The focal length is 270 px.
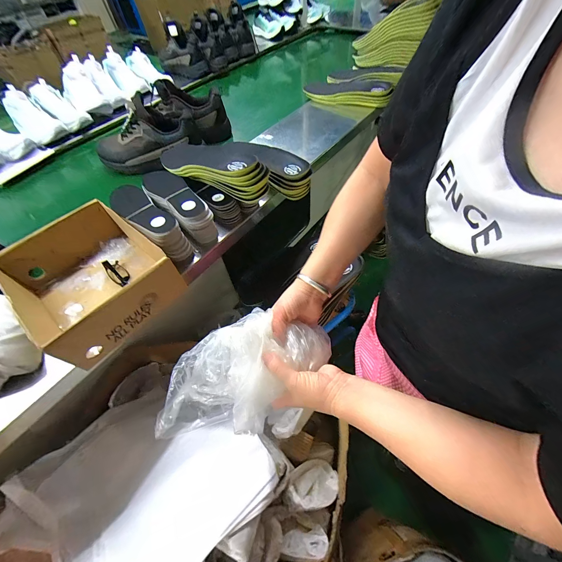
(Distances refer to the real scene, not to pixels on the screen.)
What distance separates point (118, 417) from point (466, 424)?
0.678m

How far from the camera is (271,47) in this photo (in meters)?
1.505

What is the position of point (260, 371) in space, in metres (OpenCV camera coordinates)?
(-0.026, 0.111, 0.326)

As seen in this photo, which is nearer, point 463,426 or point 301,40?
point 463,426

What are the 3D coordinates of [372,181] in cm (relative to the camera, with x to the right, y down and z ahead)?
(11.8, -12.9, 34.4)

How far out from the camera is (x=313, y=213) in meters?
1.358

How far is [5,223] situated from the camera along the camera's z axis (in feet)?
2.836

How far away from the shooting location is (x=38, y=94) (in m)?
0.911

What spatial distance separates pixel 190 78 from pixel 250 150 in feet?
2.389

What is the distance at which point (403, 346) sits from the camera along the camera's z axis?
1.100 ft

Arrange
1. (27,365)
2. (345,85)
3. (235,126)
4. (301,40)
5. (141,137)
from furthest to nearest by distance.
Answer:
(301,40) > (345,85) > (235,126) > (141,137) > (27,365)

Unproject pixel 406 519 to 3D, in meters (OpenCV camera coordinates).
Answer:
(0.357, 0.679, 0.756)

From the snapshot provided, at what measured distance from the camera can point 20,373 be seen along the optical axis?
42.6 centimetres

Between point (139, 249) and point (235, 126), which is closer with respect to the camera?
point (139, 249)

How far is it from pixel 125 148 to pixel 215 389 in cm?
78.2

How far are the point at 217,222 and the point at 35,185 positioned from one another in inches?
29.22

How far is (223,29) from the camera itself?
50.93 inches

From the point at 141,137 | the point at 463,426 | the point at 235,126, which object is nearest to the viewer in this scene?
the point at 463,426

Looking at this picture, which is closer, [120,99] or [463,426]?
[463,426]

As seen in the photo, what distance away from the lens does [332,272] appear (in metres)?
0.376

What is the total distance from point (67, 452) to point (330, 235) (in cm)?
71.2

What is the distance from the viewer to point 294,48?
1.586 meters

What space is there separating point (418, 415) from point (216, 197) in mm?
542
